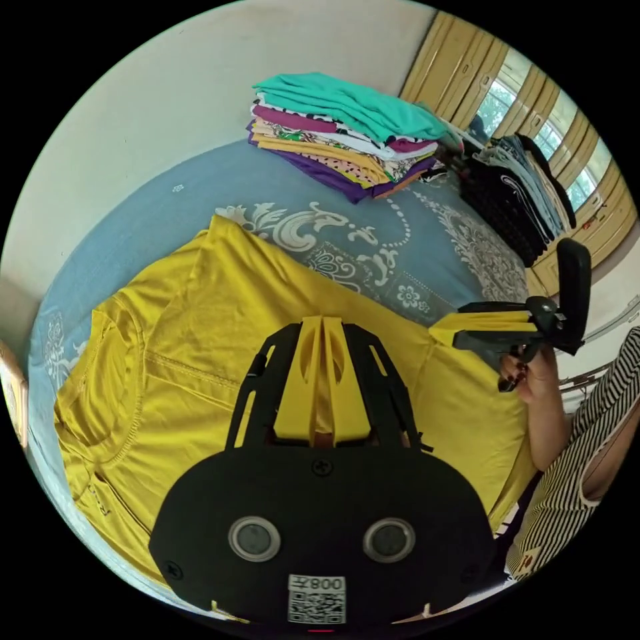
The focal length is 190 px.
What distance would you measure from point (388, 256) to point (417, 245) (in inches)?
3.83

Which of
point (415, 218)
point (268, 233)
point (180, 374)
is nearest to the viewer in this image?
point (180, 374)

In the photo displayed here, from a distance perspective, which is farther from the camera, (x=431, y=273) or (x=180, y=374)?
(x=431, y=273)

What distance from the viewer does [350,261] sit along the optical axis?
292 millimetres

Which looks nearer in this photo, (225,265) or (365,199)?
(225,265)

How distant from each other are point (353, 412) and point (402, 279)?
0.285 meters

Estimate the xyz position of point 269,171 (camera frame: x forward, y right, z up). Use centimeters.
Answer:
(33.5, -12.6, 35.3)

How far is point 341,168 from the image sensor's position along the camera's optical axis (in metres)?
0.314

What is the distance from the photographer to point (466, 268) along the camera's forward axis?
36.0 cm

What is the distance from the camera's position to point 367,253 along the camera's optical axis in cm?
30.5

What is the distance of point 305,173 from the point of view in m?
0.356

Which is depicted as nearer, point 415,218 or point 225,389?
point 225,389

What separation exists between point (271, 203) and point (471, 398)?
19.42 inches

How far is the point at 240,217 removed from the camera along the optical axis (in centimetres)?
27.4

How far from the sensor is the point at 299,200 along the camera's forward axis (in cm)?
31.8

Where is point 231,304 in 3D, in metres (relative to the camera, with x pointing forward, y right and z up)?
(0.210, -0.112, 0.025)

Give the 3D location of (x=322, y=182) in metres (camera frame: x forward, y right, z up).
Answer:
(0.350, -0.004, 0.320)

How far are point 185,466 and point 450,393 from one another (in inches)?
14.66

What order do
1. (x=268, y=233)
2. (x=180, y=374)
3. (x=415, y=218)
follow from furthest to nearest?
(x=415, y=218) > (x=268, y=233) > (x=180, y=374)

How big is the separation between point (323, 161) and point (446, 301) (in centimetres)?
39.3

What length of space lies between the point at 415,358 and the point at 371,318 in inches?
3.25

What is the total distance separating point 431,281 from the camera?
31.4 cm

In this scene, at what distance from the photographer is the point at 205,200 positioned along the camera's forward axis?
272mm
